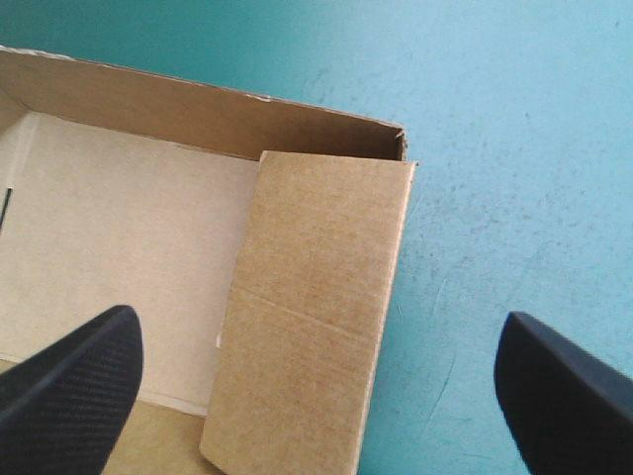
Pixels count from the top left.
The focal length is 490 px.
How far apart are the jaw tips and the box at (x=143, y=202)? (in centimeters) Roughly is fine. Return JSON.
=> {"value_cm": 27}
